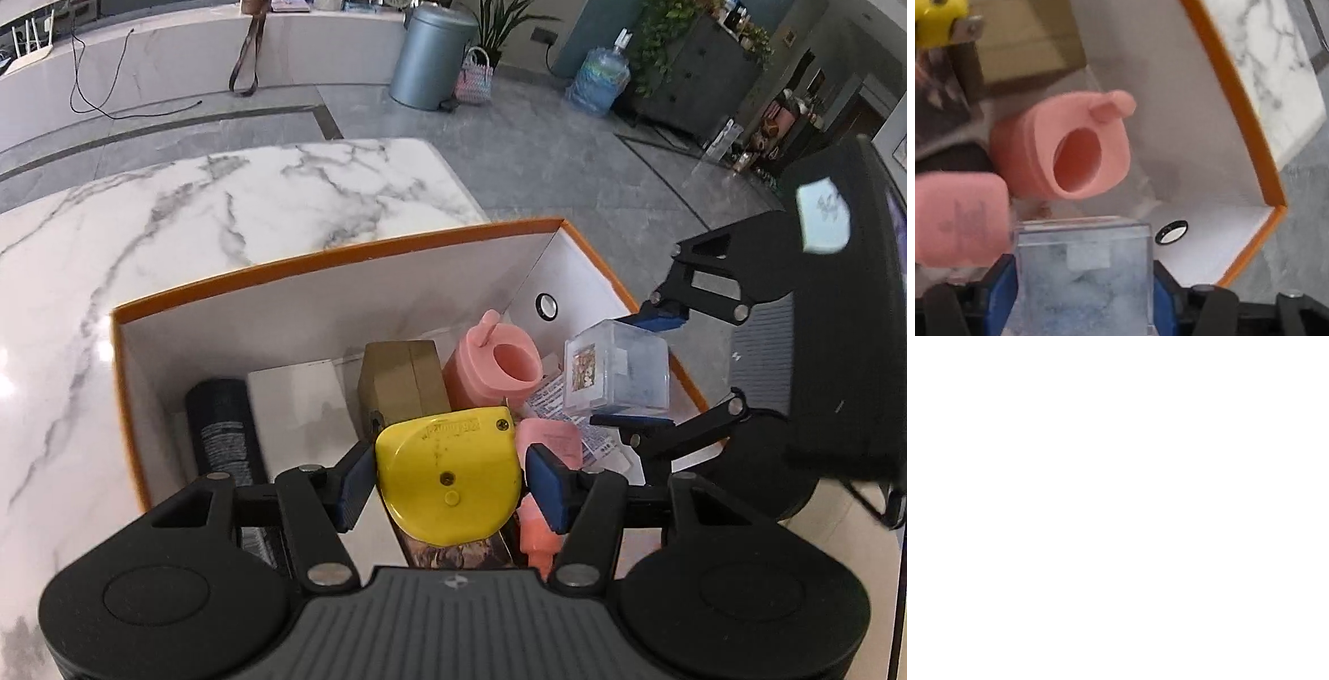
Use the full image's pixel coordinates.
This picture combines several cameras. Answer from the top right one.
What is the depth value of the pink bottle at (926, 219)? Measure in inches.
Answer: 6.2 inches.
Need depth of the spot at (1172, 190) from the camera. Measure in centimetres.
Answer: 27.9 centimetres.
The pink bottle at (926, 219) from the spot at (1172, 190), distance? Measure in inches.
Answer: 6.7 inches.
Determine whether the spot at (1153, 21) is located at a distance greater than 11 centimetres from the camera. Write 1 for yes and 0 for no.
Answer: 1
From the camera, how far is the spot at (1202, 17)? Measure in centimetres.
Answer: 18.4 centimetres.
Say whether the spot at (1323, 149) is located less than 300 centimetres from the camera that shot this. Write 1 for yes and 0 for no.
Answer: 1
